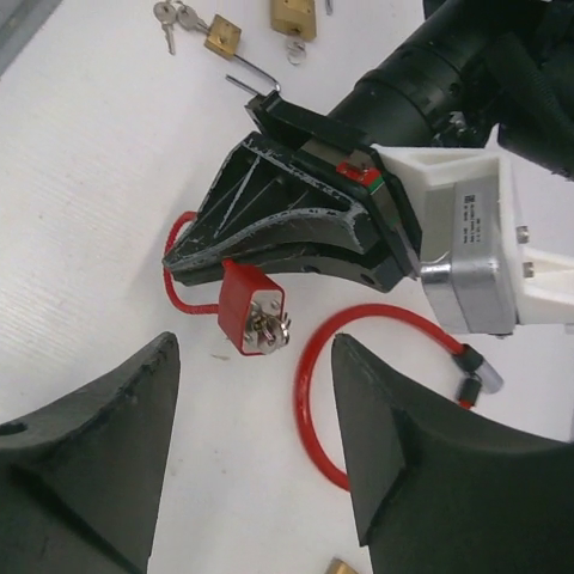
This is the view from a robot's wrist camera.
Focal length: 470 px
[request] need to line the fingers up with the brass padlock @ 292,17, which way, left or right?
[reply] For alignment with the brass padlock @ 292,17, the direction of travel is right.
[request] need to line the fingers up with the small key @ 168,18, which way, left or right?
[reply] For alignment with the small key @ 168,18, the direction of travel is left.
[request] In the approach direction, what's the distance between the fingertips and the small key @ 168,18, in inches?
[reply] Only counting the approach direction, the small key @ 168,18 is forward of the fingertip plane by 13.3 in.
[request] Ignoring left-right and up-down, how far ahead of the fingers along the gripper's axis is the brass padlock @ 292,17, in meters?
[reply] The forward distance from the fingertips along the gripper's axis to the brass padlock @ 292,17 is 0.389 m.
